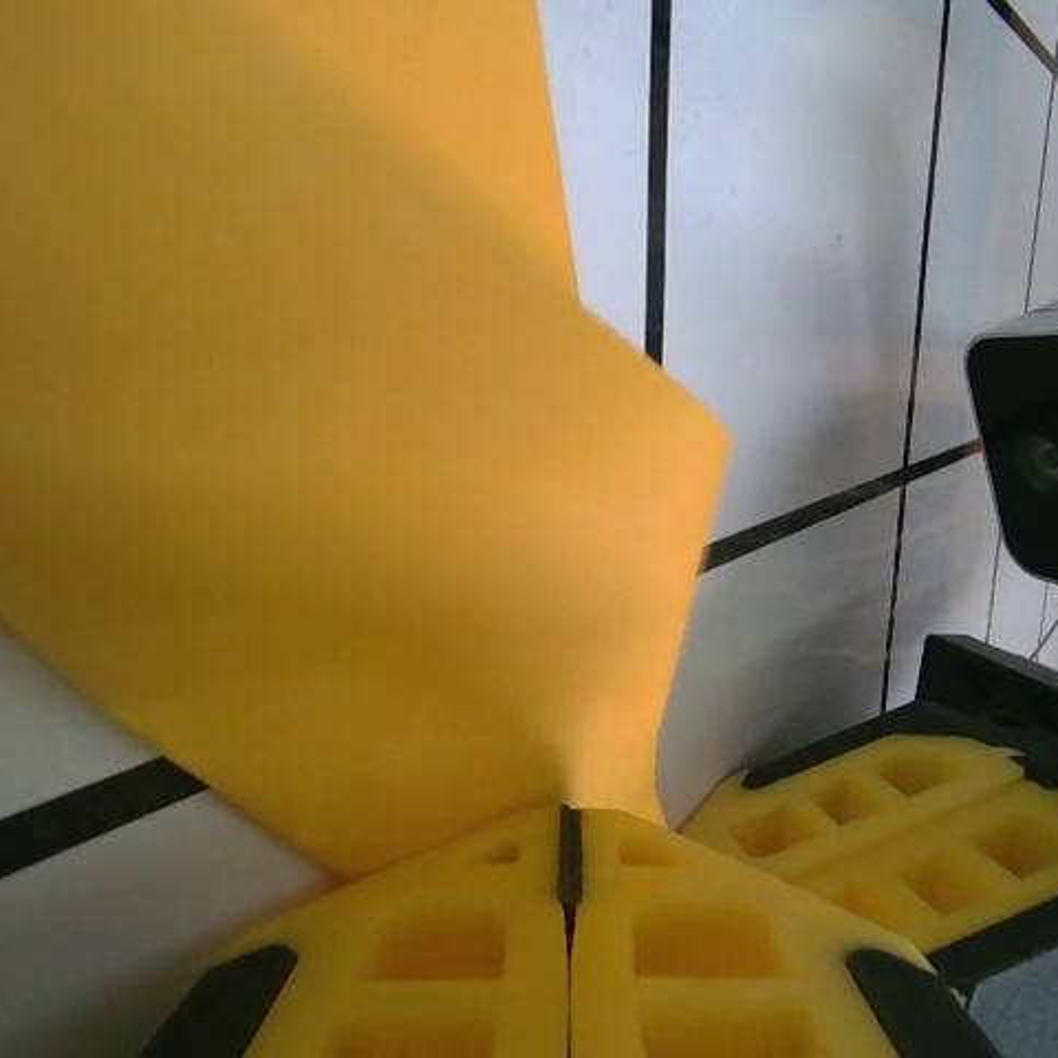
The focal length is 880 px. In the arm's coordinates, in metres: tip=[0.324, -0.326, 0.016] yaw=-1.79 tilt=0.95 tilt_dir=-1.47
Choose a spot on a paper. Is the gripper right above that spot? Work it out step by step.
Paper: pixel (298, 441)
Spot straight below the gripper: (521, 831)
Gap right in the image ~ -0.032 m
Gap up in the image ~ 0.046 m
Image right, in the arm's axes = (cos(yaw), sin(yaw)) = (cos(-1.79), sin(-1.79)) = (-0.217, -0.976)
Image up, in the arm's axes = (-sin(yaw), cos(yaw)) = (0.976, -0.217)
Move = gap right * image right + gap up * image up = -0.032 * (-0.217, -0.976) + 0.046 * (0.976, -0.217) = (0.052, 0.021) m
Goal = tip + move = (0.324, -0.326) + (0.052, 0.021) = (0.376, -0.305) m
Length of the move = sqrt(0.052**2 + 0.021**2) = 0.056 m
Lined up (within 0.02 m)? 0.056 >= 0.02, so no
